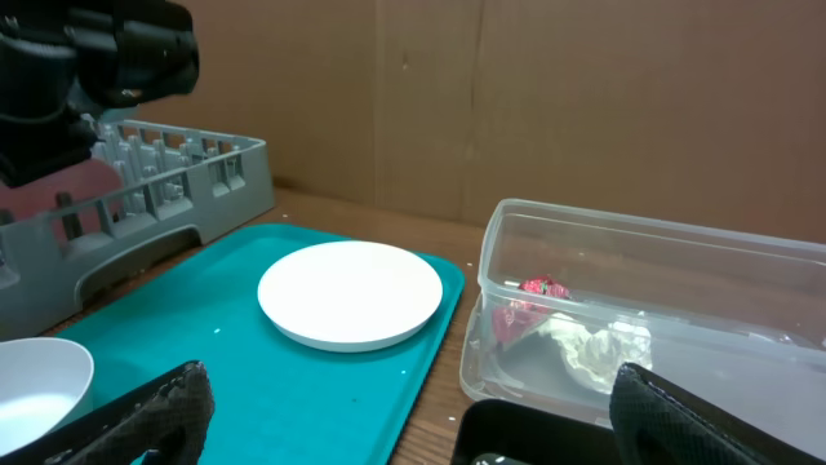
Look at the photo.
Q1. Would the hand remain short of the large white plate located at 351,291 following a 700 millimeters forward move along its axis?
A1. no

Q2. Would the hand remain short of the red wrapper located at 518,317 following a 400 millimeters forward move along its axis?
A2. no

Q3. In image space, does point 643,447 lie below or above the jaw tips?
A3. Point 643,447 appears below the jaw tips in the image.

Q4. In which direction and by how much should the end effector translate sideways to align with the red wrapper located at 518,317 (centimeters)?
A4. Estimate: 7.8 centimeters to the right.

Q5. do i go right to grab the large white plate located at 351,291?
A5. no

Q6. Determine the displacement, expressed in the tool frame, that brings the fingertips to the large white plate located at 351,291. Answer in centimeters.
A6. Shift 6.4 centimeters to the left, 17.3 centimeters down and 30.8 centimeters forward.

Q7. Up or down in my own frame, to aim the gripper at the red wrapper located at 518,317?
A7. To aim directly at the red wrapper located at 518,317, the end effector must shift, in its own frame, down.

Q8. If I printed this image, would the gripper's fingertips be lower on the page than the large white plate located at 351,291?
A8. Yes.

